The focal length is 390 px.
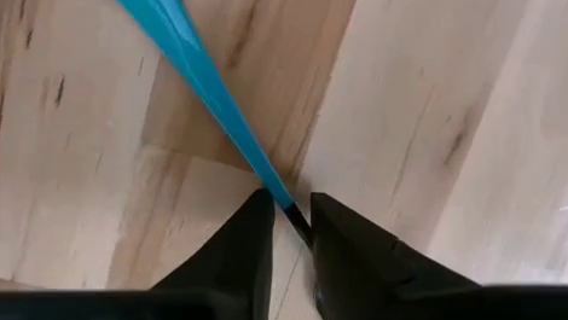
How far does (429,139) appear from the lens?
0.102 meters

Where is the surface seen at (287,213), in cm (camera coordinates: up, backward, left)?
(-1.4, -10.3, -0.1)

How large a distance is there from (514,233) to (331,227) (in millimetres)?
61

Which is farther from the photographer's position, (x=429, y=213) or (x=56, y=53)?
(x=429, y=213)

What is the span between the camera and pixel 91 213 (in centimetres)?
9.9

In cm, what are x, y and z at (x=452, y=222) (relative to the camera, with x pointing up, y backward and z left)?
(-1.7, -11.1, -4.5)

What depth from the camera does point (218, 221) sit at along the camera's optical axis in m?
0.103

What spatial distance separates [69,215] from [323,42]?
78mm

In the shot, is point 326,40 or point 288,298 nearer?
point 326,40

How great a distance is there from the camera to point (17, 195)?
9.6cm

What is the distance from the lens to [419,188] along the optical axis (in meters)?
0.107

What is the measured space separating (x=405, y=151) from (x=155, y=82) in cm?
6.4

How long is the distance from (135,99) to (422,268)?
69 millimetres

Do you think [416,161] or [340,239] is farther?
[416,161]

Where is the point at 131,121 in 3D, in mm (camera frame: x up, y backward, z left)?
(9, -91, 36)

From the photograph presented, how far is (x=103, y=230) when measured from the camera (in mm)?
101

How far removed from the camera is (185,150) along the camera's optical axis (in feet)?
0.312

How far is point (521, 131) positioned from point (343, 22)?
5.4cm

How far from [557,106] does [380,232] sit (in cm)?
6.1

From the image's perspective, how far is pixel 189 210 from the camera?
102mm

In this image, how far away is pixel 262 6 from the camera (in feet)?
0.288
